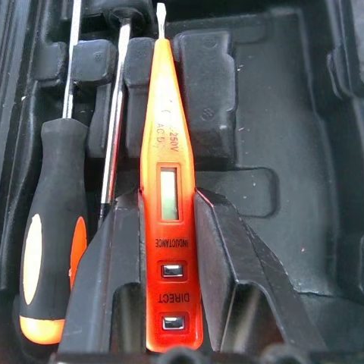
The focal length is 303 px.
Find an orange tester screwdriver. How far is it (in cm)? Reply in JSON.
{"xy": [163, 183], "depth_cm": 9.4}
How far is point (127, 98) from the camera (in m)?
0.122
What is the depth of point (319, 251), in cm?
10.6
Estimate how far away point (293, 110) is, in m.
0.118
